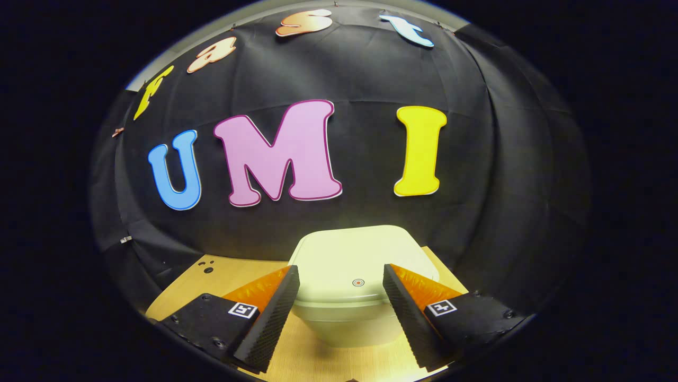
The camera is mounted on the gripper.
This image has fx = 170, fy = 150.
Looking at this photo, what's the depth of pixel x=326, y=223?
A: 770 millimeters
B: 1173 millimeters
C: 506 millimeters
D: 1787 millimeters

C

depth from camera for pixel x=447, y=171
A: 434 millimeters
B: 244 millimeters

A

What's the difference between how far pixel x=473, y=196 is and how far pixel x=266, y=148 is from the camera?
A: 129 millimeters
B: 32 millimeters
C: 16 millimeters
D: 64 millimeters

D

